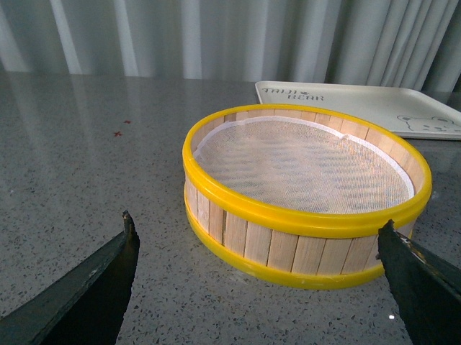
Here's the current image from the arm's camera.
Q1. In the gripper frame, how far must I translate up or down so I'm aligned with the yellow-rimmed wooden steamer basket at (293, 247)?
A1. down 66 millimetres

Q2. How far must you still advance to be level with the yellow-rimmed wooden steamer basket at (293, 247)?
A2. roughly 63 millimetres

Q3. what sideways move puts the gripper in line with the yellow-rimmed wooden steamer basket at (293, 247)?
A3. right 33 millimetres

